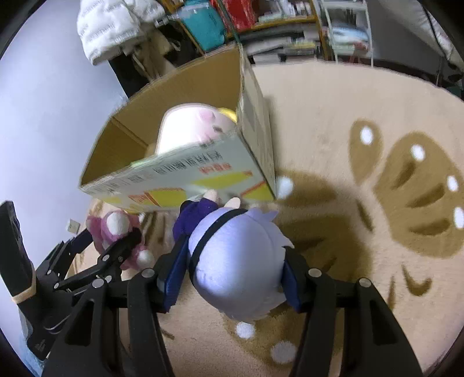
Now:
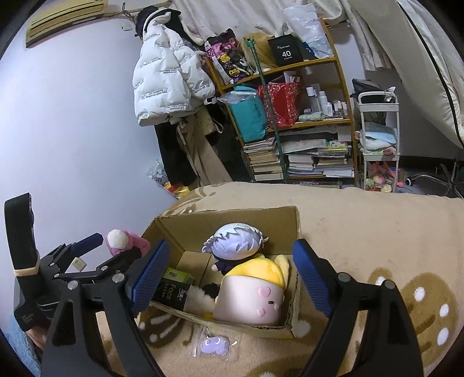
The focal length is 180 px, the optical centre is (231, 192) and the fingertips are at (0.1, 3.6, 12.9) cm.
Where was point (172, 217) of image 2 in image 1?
[124, 109]
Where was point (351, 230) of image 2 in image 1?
[322, 87]
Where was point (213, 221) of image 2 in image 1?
[163, 93]
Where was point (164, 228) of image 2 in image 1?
[120, 124]
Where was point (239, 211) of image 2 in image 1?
[185, 71]
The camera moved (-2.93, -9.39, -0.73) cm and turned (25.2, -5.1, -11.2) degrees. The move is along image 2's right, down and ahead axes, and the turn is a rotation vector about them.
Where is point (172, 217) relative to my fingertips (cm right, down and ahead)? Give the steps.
Match in image 1: (124, 109)
Lens distortion: too large to triangulate
Estimated depth: about 28.9 cm
Right of the camera: about -9.9 cm
Down from the camera: about 4.1 cm
Offset = (right, down, depth) - fingertips = (-9.9, 4.1, 28.9) - (0.1, 3.6, 12.9) = (-10.0, 0.5, 16.0) cm
Between the fingers? no
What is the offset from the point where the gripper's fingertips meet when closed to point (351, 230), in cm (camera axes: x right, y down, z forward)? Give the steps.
Match in image 1: (322, 87)
Lens distortion: too large to triangulate
Estimated depth: about 26.2 cm
Right of the camera: about 21.6 cm
Down from the camera: about 6.8 cm
Offset = (right, down, depth) - fingertips = (21.6, 6.8, 26.2) - (0.1, 3.6, 12.9) = (21.5, 3.2, 13.3) cm
Between the fingers? no
